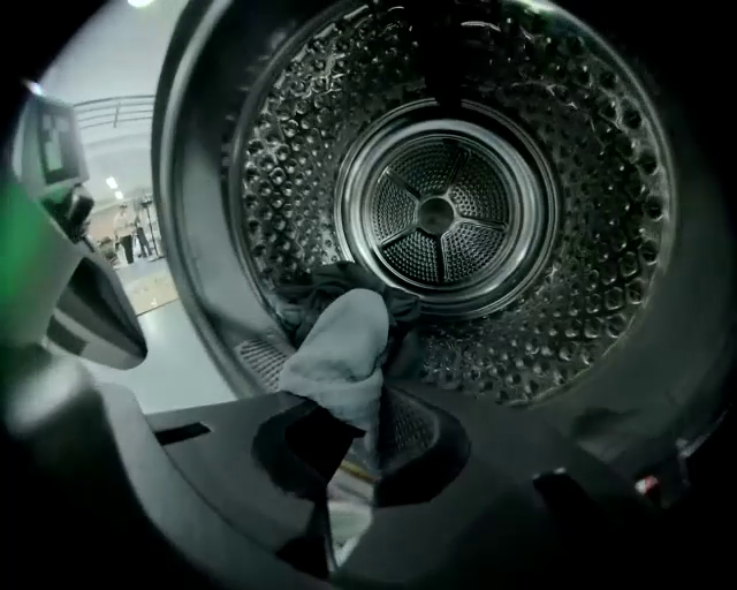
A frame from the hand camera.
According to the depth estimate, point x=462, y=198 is 372 mm from the camera.
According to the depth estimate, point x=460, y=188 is 365 mm from the camera.
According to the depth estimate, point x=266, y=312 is 230 mm from the camera.
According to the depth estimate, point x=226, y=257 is 182 mm from the camera.
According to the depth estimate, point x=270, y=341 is 200 mm from the camera.
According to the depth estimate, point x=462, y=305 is 451 mm from the camera.
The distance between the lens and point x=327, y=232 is 484 mm.
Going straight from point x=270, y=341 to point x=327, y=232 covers 370 mm.
